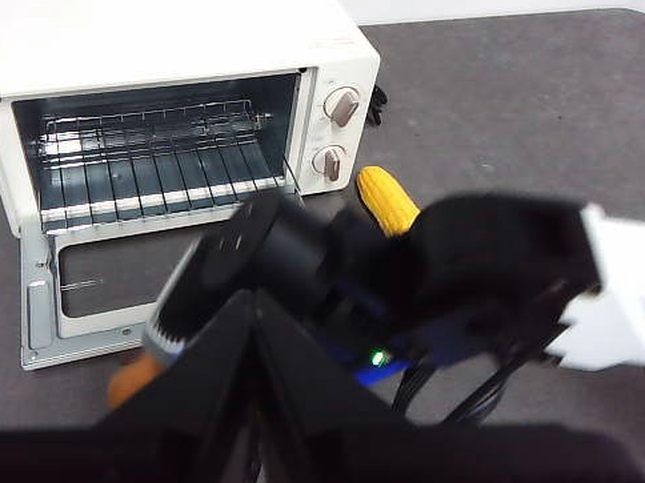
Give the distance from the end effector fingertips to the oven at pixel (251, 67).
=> 43.0 centimeters
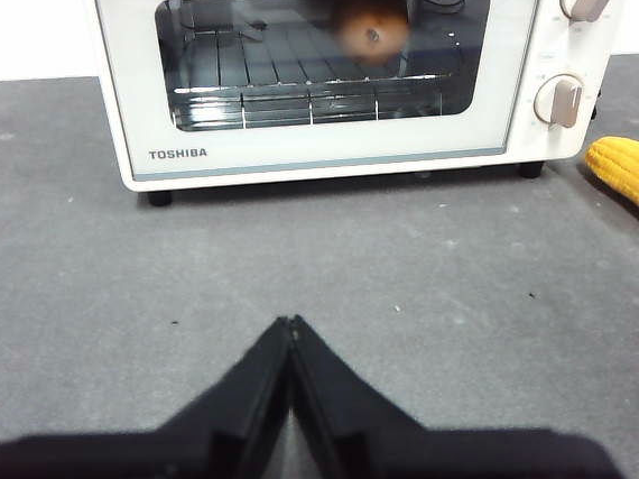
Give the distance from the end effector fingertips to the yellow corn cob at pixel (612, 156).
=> 39.5 centimeters
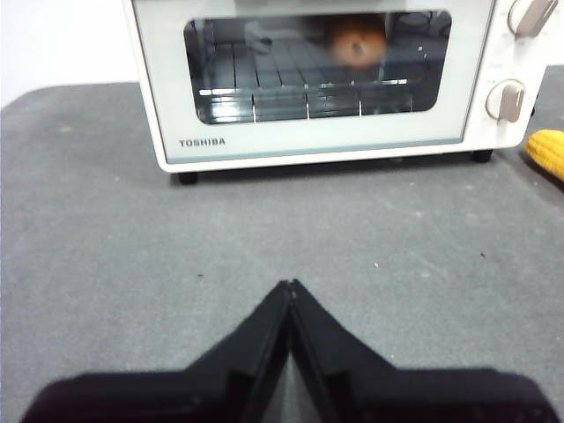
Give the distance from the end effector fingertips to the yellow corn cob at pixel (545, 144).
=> 39.7 centimeters
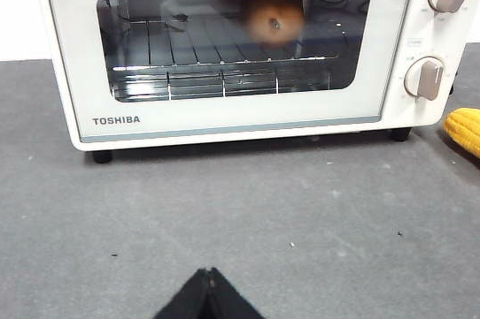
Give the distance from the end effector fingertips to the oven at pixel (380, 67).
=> 32.5 centimeters
